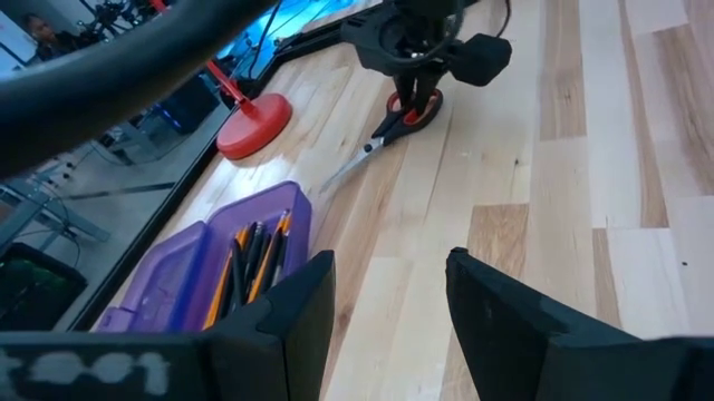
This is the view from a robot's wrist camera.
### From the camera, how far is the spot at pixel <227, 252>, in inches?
17.4 inches

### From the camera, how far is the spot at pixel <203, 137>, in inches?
123.4 inches

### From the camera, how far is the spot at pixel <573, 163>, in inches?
12.0 inches

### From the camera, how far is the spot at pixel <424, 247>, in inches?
12.7 inches

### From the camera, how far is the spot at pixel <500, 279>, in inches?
3.3 inches

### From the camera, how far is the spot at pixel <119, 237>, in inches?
104.8 inches

